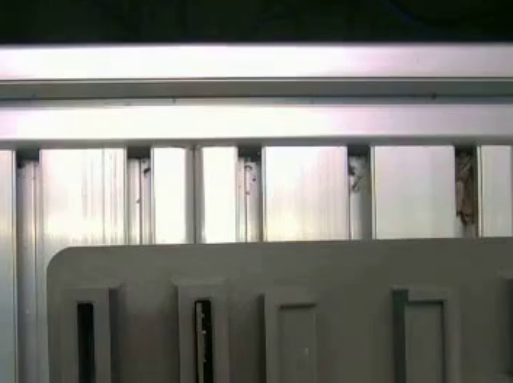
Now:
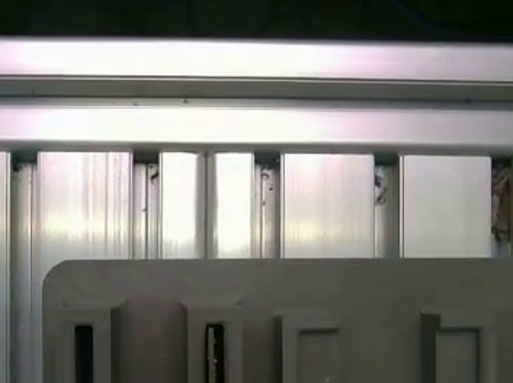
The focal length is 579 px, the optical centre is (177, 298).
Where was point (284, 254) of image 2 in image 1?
[266, 238]
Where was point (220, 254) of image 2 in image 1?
[207, 240]
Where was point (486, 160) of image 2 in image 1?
[449, 149]
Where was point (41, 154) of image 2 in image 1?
[43, 152]
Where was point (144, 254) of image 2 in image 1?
[139, 241]
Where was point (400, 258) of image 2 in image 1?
[371, 240]
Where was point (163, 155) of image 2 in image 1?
[154, 151]
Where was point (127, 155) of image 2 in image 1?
[121, 152]
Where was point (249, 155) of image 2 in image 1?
[232, 149]
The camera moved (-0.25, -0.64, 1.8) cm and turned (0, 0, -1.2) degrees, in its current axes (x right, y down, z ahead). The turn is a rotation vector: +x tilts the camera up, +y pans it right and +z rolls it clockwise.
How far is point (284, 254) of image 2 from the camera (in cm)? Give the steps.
Same point in image 1: (266, 238)
Lens distortion: small
Corrected for the turn = (266, 238) rotated by (0, 0, 1.2) degrees = (267, 240)
Parallax in x = 267 - 284 = -17 px
Pixels from centre = 267 - 177 = 90 px
Depth = (focal length · move right - pixels from centre · move ahead) / parallax = (579 · (-0.25) - 90 · 1.8) / (-17) = (-144.75 - 162) / (-17) = -306.75 / (-17) = 18.0 cm
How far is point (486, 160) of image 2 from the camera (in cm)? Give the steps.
Same point in image 1: (449, 149)
Lens distortion: small
Corrected for the turn = (449, 149) rotated by (0, 0, 1.2) degrees = (452, 155)
Parallax in x = 452 - 486 = -34 px
Pixels from centre = 452 - 177 = 275 px
Depth = (focal length · move right - pixels from centre · move ahead) / parallax = (579 · (-0.25) - 275 · 1.8) / (-34) = (-144.75 - 495) / (-34) = -639.75 / (-34) = 18.8 cm
